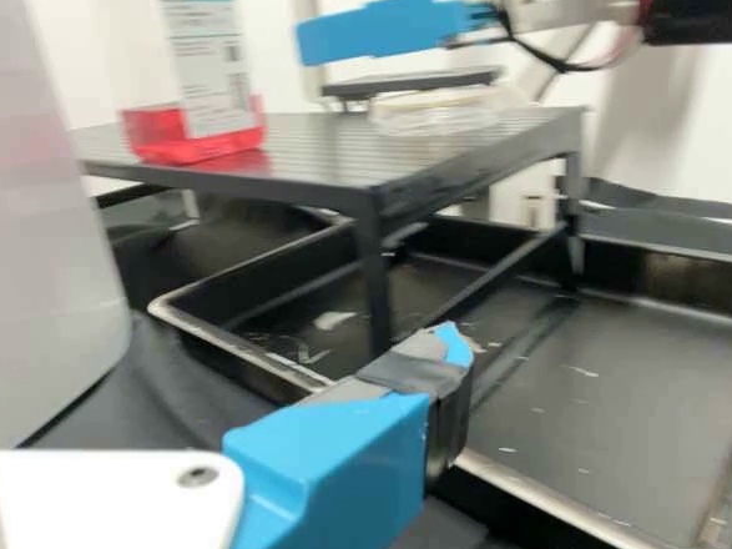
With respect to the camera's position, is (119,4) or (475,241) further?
(475,241)

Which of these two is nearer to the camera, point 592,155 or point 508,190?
point 508,190

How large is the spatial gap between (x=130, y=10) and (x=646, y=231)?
19.13 inches

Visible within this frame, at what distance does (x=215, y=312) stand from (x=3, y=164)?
175 mm

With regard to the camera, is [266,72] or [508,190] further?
[266,72]

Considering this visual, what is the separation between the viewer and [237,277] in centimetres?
45.8

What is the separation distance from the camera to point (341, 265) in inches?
21.33

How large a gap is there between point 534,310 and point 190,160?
0.27m

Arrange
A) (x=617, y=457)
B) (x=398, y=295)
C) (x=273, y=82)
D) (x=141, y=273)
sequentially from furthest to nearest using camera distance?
(x=273, y=82), (x=141, y=273), (x=398, y=295), (x=617, y=457)

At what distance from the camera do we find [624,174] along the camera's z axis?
70.2cm

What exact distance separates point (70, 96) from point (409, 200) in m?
0.79

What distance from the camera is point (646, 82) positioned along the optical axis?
0.65 meters

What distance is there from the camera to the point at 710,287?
0.40 metres

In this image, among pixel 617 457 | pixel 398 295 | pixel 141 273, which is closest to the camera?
pixel 617 457

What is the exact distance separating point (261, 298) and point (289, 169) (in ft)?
0.69

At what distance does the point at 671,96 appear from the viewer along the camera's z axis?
0.64 m

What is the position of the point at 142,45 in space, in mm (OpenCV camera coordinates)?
(-129, -132, 327)

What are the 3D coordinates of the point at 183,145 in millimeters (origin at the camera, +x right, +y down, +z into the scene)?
(-110, -78, 341)

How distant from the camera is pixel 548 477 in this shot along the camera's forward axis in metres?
0.28

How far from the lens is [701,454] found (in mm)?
281

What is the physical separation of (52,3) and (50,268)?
2.089ft

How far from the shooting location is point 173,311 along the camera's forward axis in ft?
1.32

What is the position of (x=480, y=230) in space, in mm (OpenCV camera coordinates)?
(106, -41, 515)
